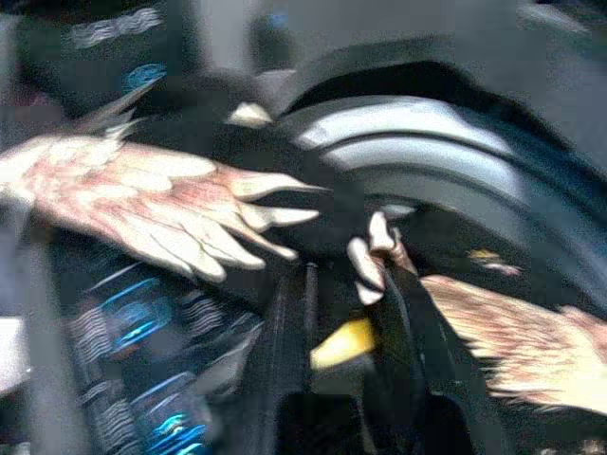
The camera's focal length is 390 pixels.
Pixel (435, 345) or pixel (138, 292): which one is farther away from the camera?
pixel (138, 292)
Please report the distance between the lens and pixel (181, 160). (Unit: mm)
115 mm
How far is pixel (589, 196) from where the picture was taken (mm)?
336 mm
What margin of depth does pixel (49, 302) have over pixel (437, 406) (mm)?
45 mm
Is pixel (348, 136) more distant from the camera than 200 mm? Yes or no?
yes
